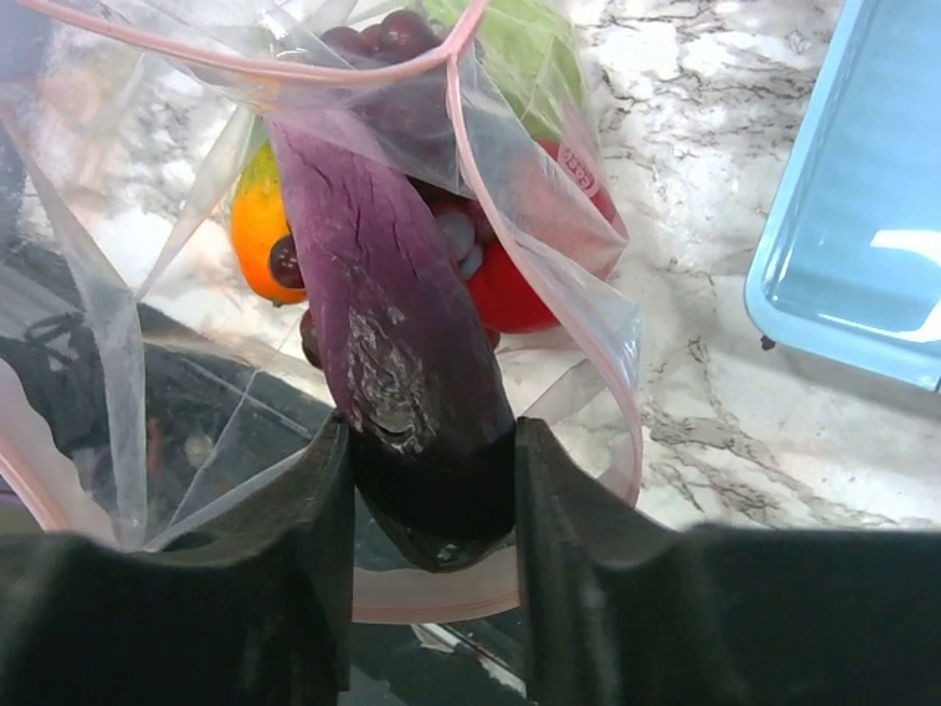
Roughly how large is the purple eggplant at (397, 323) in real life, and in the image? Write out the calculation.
Physical size ≈ 12.1 cm
Opposite edges: (334, 112), (469, 563)
Size in pixels = √((469 - 334)² + (563 - 112)²) = 471 px
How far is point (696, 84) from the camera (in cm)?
29.0
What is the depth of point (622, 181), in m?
0.31
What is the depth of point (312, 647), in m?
0.08
